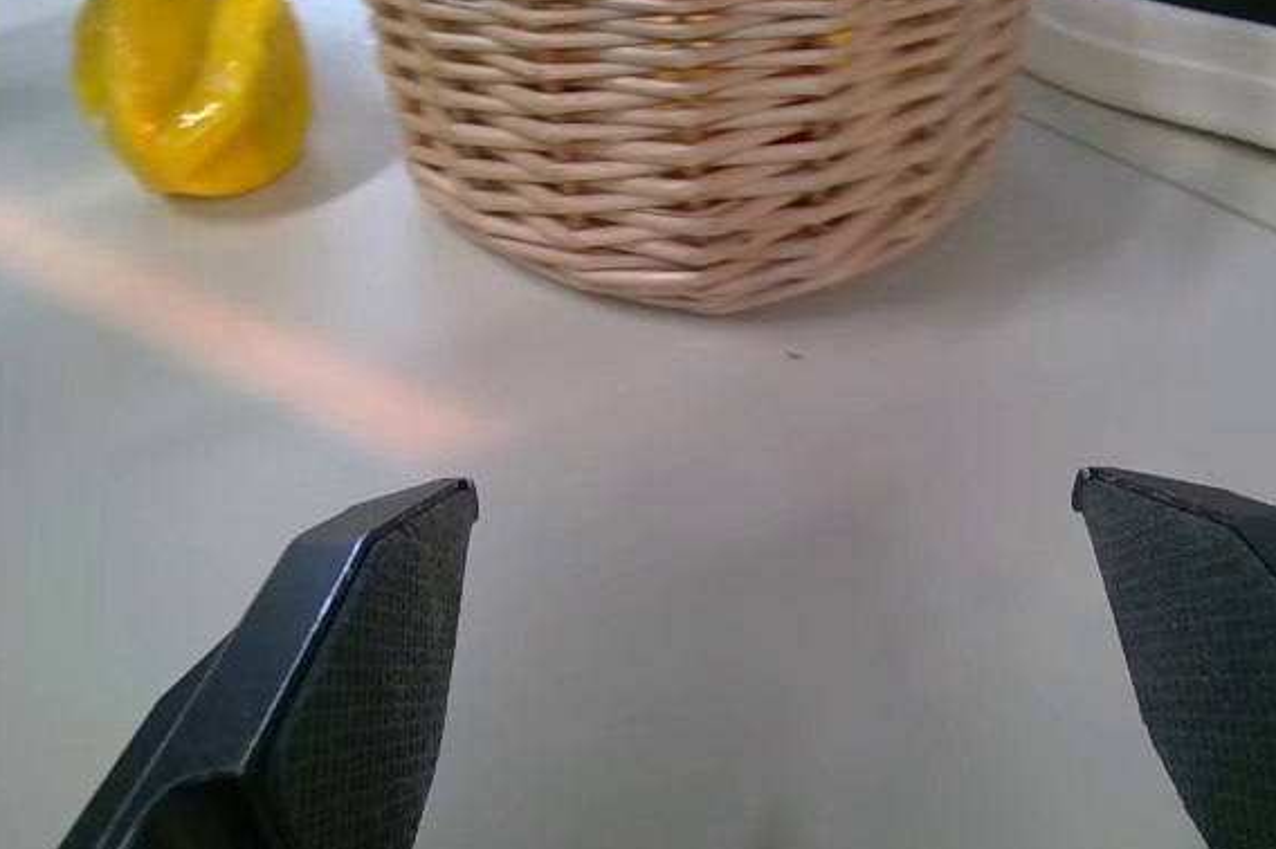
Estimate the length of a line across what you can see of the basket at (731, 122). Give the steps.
Real size ≈ 17.1 cm
Endpoints: (400, 122), (1005, 122)
Size in the image = 1005 - 400 = 605 px
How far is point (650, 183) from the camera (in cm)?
21.3
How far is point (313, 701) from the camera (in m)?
0.062
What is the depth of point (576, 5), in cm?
19.0
